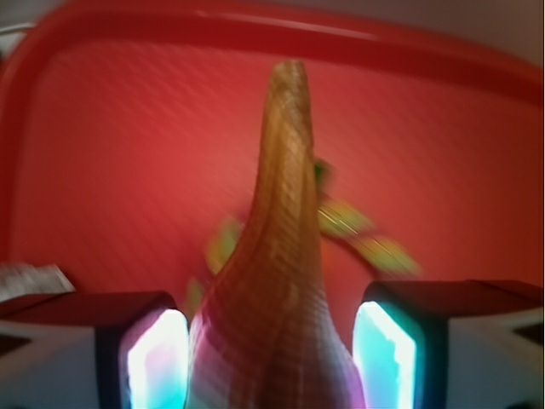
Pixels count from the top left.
Operator: Give me the range from the camera to the spot at (470, 251). [metres]
Robot: 0.154 metres
Operator: How much distance lies between the spot at (470, 251) and the spot at (185, 167), point to point, in metres?
Robot: 0.168 metres
Operator: distance from the spot at (328, 168) to the spot at (117, 99), in metres?
Robot: 0.122 metres
Operator: Depth estimate for the spot at (328, 168), please. [metres]
Robot: 0.152 metres
Operator: distance camera the spot at (338, 100)
[metres]
Robot: 0.153 metres
